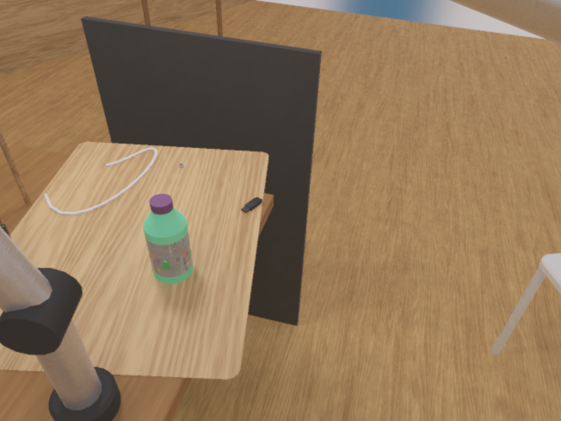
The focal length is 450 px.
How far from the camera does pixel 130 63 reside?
114.8 cm

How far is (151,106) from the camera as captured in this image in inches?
47.63

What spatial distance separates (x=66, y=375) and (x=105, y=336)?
0.510 ft

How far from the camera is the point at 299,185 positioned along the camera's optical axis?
1.23 metres

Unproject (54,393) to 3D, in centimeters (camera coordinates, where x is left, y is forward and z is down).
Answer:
(25.0, 50.9, 20.3)

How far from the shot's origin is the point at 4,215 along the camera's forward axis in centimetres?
79.3

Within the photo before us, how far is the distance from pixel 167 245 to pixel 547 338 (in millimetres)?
1556

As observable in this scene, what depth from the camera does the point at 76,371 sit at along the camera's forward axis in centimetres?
45.7

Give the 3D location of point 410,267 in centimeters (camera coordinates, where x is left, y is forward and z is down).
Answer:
(-55.3, 186.4, 24.0)

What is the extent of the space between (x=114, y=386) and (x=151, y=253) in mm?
191

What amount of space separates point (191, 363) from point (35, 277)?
0.819 ft

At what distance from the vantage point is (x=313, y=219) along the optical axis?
6.867 feet

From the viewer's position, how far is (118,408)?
1.719 ft

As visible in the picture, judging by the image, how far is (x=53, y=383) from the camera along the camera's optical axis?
1.519 feet

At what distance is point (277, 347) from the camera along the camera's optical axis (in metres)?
1.55

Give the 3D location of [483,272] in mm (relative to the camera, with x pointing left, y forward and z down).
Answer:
(-860, 1850, 263)
